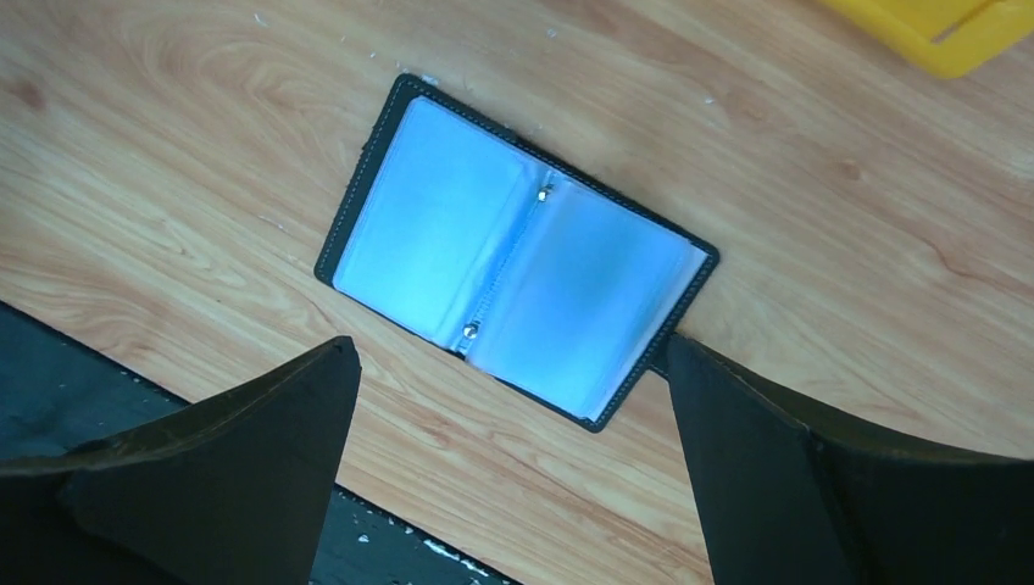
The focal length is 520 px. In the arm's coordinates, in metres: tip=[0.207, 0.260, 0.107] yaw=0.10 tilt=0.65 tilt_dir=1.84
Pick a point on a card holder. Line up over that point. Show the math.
Card holder: at (485, 246)
Going straight down, the gripper lands at: (526, 284)
Offset right in the picture ≈ -0.017 m
Offset up in the picture ≈ 0.017 m
Picture right, in the arm's axes = (cos(yaw), sin(yaw)) = (cos(0.10), sin(0.10)) = (0.995, 0.100)
Picture up, in the arm's axes = (-sin(yaw), cos(yaw)) = (-0.100, 0.995)
Move = offset right × picture right + offset up × picture up = -0.017 × (0.995, 0.100) + 0.017 × (-0.100, 0.995) = (-0.019, 0.015) m
New position = tip + move = (0.207, 0.260) + (-0.019, 0.015) = (0.188, 0.275) m
Distance to move = √((-0.019)² + 0.015²) = 0.024 m
Lined up already (within 0.02 m)? 0.024 ≥ 0.02, so no
